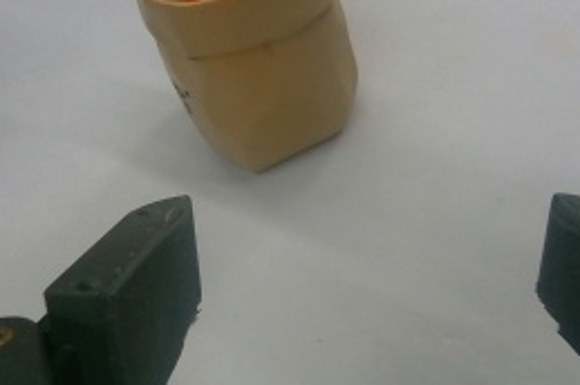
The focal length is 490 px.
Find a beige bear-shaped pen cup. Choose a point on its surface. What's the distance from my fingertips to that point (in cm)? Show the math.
Where the fingertips would meet: at (373, 256), depth ≈ 11.2 cm
Beige bear-shaped pen cup: at (254, 45), depth ≈ 15.4 cm
Ahead = object depth − fingertip depth = 15.4 − 11.2 = 4.2 cm
Right of the fingertips ≈ -3.4 cm
Down from the fingertips ≈ -6.4 cm
Distance = √(ahead² + right² + down²) = √(4.2² + (-3.4)² + (-6.4)²) = 8.4 cm
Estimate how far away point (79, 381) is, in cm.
6.8
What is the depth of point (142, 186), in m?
0.209
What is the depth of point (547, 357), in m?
0.144
